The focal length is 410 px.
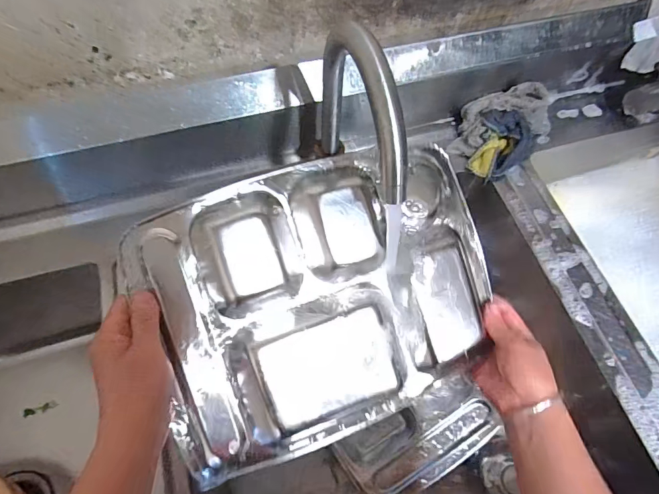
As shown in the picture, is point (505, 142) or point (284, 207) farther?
point (505, 142)

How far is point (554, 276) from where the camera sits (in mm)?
551

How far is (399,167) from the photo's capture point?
318 millimetres

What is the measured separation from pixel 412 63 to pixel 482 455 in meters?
0.609

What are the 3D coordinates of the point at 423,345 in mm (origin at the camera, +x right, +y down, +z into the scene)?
(96, 100, 413)

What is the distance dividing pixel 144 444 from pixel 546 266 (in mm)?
521

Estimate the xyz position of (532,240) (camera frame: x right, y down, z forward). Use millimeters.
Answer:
(288, -9, 576)

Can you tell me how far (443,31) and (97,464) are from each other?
0.657m

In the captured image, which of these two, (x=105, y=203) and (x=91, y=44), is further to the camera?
(x=105, y=203)

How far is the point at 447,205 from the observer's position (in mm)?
442

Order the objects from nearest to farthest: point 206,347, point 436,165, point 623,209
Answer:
1. point 206,347
2. point 436,165
3. point 623,209

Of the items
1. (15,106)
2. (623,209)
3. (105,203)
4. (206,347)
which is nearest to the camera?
(206,347)

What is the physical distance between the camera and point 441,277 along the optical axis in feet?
1.347

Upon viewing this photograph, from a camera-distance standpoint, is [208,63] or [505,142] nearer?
[208,63]

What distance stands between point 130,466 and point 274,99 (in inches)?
16.61

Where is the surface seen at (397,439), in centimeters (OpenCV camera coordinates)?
(10.9, 31.0, 65.2)

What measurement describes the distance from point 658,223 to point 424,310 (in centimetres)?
59.8

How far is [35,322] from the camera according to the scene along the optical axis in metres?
0.769

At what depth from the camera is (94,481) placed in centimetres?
27.7

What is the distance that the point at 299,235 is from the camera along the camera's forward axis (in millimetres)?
392

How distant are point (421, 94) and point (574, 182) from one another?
0.383 m

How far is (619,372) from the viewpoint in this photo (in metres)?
0.498

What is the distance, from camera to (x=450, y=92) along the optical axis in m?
0.632
